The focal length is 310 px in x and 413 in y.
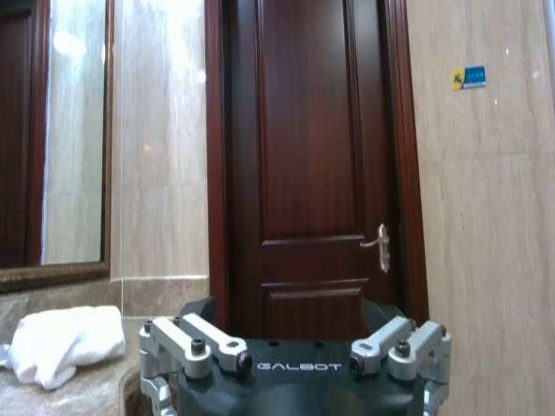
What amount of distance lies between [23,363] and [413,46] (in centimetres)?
142.1

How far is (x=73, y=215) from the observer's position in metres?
1.27

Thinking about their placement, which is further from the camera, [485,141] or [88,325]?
[485,141]

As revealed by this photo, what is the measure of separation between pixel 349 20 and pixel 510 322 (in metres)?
1.08

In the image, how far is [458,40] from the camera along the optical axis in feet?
3.95

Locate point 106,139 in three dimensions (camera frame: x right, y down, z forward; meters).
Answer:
(-0.651, -0.196, 1.148)

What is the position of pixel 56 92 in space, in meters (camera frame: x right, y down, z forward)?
(-0.974, -0.382, 1.325)

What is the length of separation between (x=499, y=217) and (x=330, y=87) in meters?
0.74

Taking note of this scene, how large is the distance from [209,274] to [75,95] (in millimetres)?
848

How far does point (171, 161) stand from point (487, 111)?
1.25 meters

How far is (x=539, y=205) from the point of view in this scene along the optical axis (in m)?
1.13

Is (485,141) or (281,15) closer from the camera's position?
(485,141)

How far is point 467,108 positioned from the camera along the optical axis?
1.18 meters

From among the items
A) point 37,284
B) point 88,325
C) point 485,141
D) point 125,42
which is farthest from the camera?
point 125,42

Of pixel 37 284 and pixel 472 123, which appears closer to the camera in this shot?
pixel 37 284

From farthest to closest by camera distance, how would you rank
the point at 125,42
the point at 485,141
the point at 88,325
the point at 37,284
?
the point at 125,42 > the point at 485,141 > the point at 37,284 > the point at 88,325

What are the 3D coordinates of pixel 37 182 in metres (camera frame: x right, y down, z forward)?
(-1.032, -0.083, 1.294)

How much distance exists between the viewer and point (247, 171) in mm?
1319

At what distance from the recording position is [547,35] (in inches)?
46.26

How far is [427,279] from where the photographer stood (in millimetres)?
1121

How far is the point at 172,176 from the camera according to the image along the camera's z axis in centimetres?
126.2

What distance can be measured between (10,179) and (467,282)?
1.95m

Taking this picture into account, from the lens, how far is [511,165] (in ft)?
3.76
